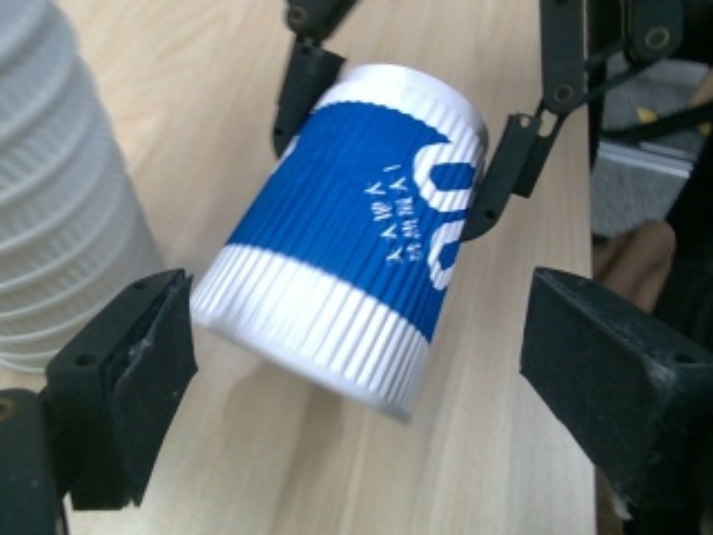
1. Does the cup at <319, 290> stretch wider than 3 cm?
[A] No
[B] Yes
B
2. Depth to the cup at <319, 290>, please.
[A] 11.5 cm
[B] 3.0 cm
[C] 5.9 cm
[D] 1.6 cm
A
